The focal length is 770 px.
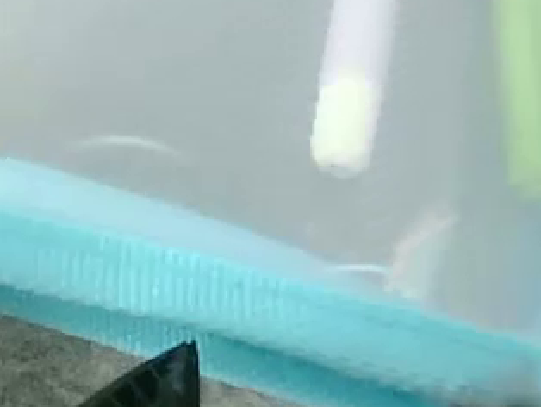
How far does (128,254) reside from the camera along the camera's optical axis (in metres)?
0.117

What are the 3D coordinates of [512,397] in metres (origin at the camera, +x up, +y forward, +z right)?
(-0.029, 0.116, 0.037)

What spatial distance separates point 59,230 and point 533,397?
0.076m

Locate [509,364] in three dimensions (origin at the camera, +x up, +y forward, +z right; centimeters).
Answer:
(-2.5, 11.7, 3.6)

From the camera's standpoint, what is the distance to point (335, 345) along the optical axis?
0.118 m

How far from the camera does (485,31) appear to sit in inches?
6.53

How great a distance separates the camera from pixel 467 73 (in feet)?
0.538

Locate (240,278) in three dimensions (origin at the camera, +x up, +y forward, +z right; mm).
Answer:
(-11, 114, -4)

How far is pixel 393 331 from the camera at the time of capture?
0.118m

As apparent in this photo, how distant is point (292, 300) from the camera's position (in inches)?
4.63

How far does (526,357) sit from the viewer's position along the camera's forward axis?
0.118 meters

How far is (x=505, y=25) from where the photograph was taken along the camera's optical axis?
0.543 feet

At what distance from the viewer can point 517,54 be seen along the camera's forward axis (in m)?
0.164
